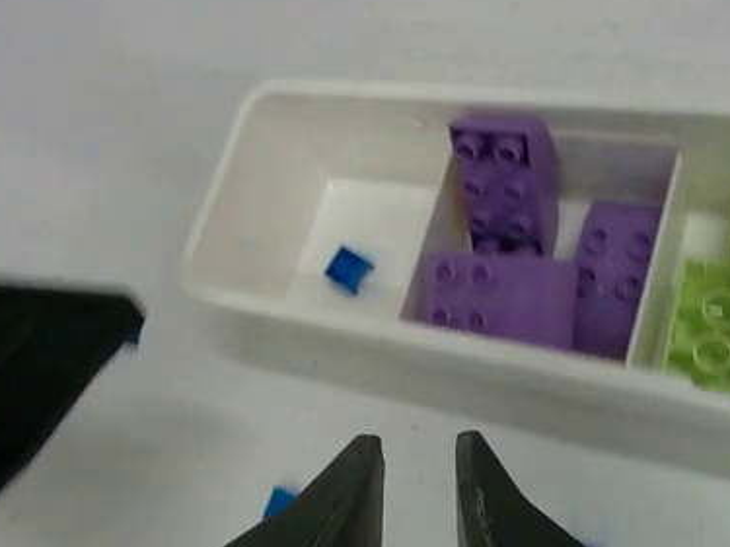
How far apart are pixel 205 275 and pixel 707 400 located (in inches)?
7.78

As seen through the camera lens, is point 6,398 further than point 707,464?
No

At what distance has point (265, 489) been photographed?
0.328 metres

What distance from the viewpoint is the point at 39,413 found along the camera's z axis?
0.216 metres

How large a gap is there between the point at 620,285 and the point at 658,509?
0.261ft

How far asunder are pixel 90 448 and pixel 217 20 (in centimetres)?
24.6

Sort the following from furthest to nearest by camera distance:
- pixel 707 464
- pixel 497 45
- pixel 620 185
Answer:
1. pixel 497 45
2. pixel 620 185
3. pixel 707 464

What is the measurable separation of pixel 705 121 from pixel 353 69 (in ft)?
0.663

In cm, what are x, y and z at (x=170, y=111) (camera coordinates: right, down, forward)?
(-10.6, -8.8, 44.8)

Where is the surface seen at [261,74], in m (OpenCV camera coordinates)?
(-0.053, -0.104, 0.427)

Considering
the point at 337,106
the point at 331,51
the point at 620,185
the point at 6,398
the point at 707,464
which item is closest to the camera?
the point at 6,398

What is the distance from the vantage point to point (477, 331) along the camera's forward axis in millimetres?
254

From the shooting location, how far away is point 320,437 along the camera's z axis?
32.6 centimetres

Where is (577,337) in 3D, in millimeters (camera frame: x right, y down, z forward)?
(75, 23, 266)

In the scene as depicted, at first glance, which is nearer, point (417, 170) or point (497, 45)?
point (417, 170)

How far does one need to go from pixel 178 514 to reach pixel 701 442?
0.225 m

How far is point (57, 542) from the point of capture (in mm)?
369

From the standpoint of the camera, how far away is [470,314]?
0.840ft

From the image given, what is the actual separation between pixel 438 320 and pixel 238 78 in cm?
22.4

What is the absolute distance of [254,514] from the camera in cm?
32.6

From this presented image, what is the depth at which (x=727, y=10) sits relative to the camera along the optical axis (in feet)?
1.039

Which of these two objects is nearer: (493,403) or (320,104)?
(493,403)

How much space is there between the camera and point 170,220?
416mm
